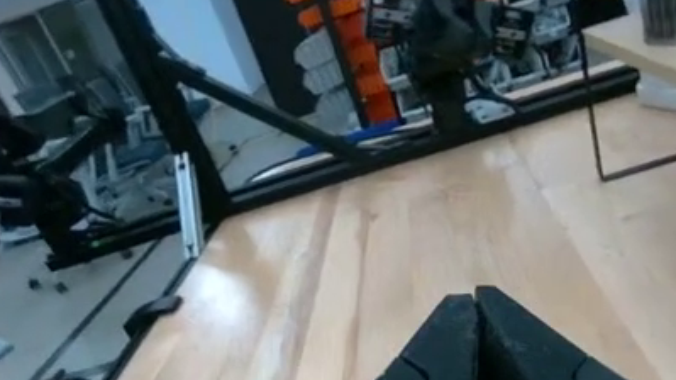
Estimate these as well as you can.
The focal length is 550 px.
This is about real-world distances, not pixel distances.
point [597, 85] / point [332, 55] distance ... 223.2 cm
camera range to point [597, 85] ... 71.7 cm
closer one (point [100, 301], point [60, 150]) ... point [60, 150]
